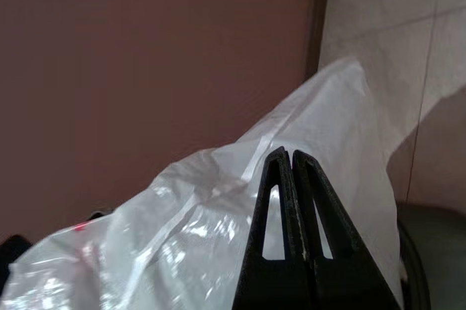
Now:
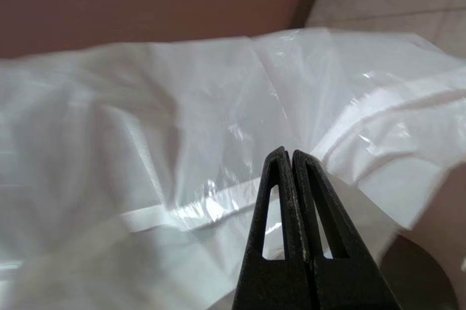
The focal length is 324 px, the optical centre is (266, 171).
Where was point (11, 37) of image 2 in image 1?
[121, 134]
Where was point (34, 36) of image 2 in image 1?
[134, 128]
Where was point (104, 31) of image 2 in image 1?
[176, 107]
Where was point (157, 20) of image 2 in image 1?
[208, 85]
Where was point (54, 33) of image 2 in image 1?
[145, 121]
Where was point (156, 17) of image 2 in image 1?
[207, 83]
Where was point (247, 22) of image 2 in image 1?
[273, 60]
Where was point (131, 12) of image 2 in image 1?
[190, 87]
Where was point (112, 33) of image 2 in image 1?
[181, 106]
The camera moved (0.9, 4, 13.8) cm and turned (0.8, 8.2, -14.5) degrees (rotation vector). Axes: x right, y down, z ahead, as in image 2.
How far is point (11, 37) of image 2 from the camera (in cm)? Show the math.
Match in image 1: (121, 134)
Lens distortion: small
Without the rotation = (121, 134) rotated by (-0.8, -8.2, 14.5) degrees = (77, 92)
Shift in x = 77 − 11 = 66 px
Pixels from centre = 77 − 266 = -189 px
Depth = (focal length × move right − pixels from centre × move ahead) / shift = (324 × 0.9 − (-189) × 13.8) / 66 = (291.6 − (-2608.2)) / 66 = 2899.8 / 66 = 43.9 cm
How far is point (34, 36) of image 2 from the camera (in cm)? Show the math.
Match in image 1: (134, 128)
Lens distortion: small
Without the rotation = (134, 128) rotated by (-0.8, -8.2, 14.5) degrees = (93, 90)
Shift in x = 93 − 34 = 59 px
Pixels from centre = 93 − 266 = -173 px
Depth = (focal length × move right − pixels from centre × move ahead) / shift = (324 × 0.9 − (-173) × 13.8) / 59 = (291.6 − (-2387.4)) / 59 = 2679 / 59 = 45.4 cm
